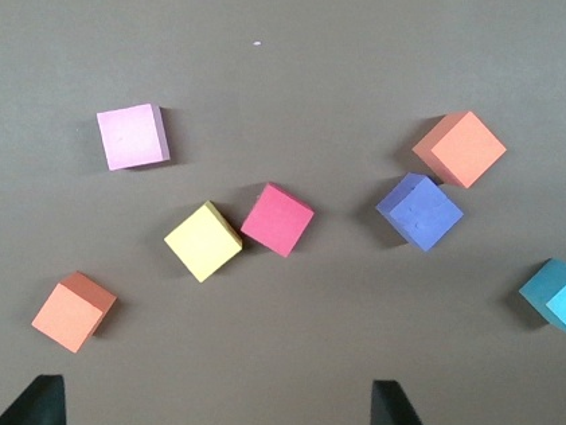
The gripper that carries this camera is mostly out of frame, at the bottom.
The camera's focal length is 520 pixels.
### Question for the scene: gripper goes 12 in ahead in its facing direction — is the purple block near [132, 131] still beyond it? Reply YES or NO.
YES

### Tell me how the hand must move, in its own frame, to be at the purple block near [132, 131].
left by 4.7 in, up by 4.4 in and forward by 16.1 in

